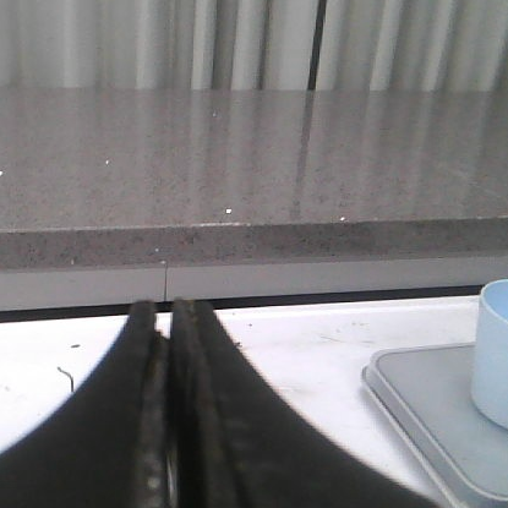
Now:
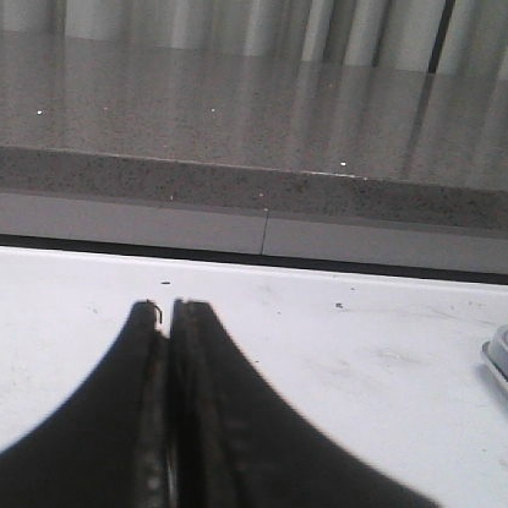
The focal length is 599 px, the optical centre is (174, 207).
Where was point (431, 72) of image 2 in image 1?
[310, 90]
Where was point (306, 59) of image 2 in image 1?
[195, 87]
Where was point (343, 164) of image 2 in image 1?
[229, 211]
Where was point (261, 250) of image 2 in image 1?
[164, 296]
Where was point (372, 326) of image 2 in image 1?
[268, 361]
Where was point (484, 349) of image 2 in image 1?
[363, 374]
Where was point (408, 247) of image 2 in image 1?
[295, 279]
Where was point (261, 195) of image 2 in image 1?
[157, 250]
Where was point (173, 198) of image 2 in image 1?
[74, 263]
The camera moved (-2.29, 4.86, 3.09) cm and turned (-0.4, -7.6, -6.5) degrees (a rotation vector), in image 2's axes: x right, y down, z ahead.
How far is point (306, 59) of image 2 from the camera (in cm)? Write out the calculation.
In image 1: (195, 87)
Lens distortion: small
Without the rotation = (195, 87) rotated by (0.4, 7.6, 6.5) degrees = (289, 89)
Parallax in y = 89 - 59 = 30 px
Pixels from centre = 89 - 207 = -118 px
Depth = (focal length * move down - pixels from centre * move ahead) / parallax = (599 * 4.86 - (-118) * 3.09) / 30 = (2911.14 - (-364.62)) / 30 = 3275.76 / 30 = 109.2 cm
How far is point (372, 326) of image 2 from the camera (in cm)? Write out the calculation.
In image 1: (268, 361)
Lens distortion: small
Without the rotation = (268, 361) rotated by (0.4, 7.6, 6.5) degrees = (333, 375)
Parallax in y = 375 - 326 = 49 px
Pixels from centre = 375 - 207 = 168 px
Depth = (focal length * move down - pixels from centre * move ahead) / parallax = (599 * 4.86 - 168 * 3.09) / 49 = (2911.14 - 519.12) / 49 = 2392.02 / 49 = 48.8 cm
